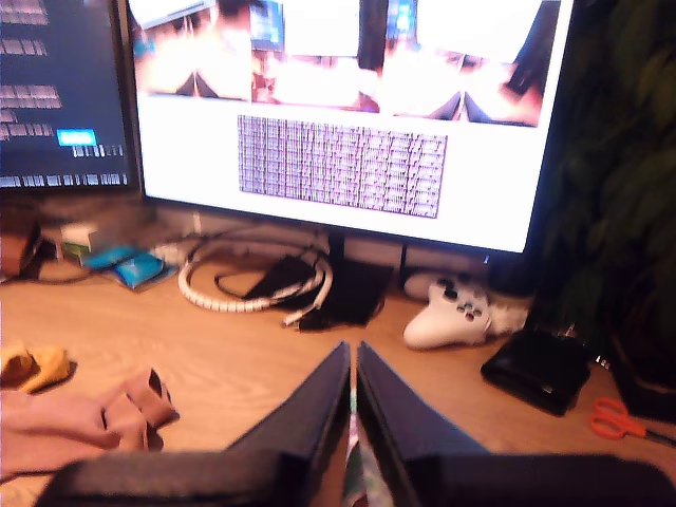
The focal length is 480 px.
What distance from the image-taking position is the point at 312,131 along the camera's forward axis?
583 mm

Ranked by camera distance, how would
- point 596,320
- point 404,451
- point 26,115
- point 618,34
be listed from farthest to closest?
point 26,115 → point 596,320 → point 618,34 → point 404,451

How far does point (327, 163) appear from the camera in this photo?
0.591 metres

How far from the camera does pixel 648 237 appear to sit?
1.643 ft

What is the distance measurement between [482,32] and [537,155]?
0.137m

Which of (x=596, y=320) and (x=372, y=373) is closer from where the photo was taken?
(x=372, y=373)

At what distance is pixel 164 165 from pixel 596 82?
0.550 m

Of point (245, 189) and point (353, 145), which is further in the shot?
point (245, 189)

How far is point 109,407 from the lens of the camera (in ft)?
1.416

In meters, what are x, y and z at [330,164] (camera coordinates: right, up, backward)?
(-0.019, 0.114, -0.591)

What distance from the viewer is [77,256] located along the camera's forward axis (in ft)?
2.408

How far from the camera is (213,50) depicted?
1.931 feet

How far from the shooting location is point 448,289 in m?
0.610

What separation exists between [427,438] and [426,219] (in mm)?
506

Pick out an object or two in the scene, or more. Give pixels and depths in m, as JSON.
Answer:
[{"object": "white game controller", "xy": [454, 311], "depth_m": 0.580}, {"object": "black wallet-like case", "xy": [538, 370], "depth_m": 0.511}]

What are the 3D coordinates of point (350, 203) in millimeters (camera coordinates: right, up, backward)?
(6, 67, -601)

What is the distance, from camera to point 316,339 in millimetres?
594

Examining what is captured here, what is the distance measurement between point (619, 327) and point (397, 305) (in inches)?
10.60
